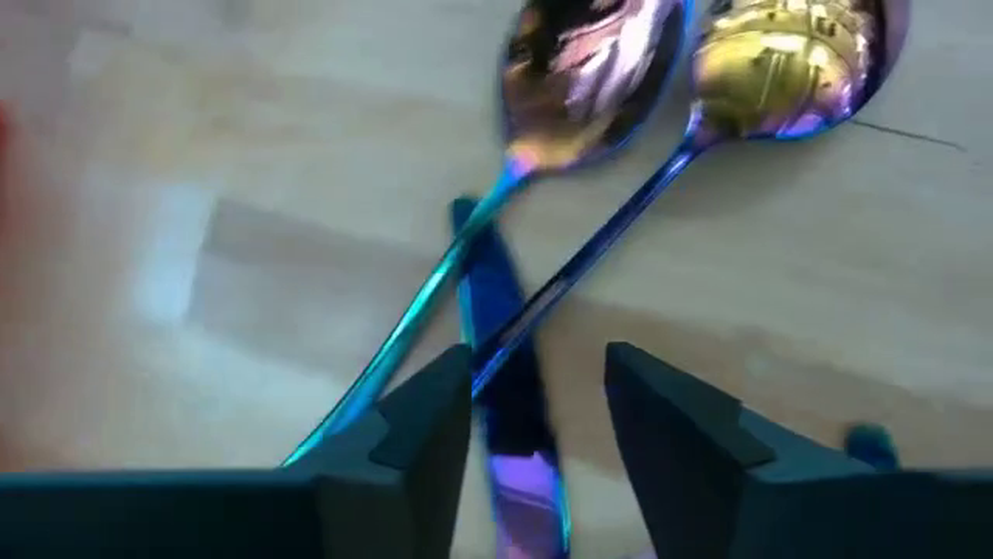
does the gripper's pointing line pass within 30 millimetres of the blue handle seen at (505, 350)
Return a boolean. True
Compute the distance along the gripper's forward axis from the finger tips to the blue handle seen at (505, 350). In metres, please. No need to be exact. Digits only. 0.03
